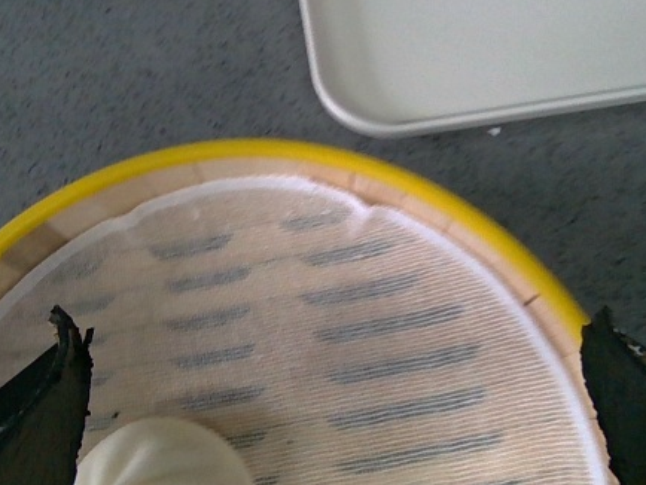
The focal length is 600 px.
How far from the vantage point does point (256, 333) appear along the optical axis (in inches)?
7.91

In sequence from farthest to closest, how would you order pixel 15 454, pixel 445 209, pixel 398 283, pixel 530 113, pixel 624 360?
1. pixel 530 113
2. pixel 398 283
3. pixel 445 209
4. pixel 624 360
5. pixel 15 454

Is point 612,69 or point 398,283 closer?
point 398,283

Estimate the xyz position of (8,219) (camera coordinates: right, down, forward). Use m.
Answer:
(-0.137, -0.010, 0.247)

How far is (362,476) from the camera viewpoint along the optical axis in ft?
0.609

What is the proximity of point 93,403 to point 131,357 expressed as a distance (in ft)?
0.063

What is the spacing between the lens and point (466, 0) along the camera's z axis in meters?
0.285

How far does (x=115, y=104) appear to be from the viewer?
26.5cm

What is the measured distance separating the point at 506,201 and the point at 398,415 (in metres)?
0.101

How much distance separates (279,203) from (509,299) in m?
0.079

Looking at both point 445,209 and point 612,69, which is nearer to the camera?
point 445,209

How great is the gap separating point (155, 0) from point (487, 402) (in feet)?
0.792

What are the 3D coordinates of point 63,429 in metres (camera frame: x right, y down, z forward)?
(-0.038, 0.027, 0.084)

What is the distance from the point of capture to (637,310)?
0.230 metres

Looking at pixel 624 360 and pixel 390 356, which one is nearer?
pixel 624 360

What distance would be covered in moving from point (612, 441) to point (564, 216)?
16.2 centimetres

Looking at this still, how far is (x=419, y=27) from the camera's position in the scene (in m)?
0.278

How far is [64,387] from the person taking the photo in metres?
0.083

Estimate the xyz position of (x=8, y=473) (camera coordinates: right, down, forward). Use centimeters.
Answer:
(-3.8, 2.8, 7.0)

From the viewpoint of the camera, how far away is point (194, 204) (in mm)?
202

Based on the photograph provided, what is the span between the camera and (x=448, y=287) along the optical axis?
0.629ft

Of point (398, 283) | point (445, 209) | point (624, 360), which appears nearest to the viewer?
point (624, 360)

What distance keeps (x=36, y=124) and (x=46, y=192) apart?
0.126ft
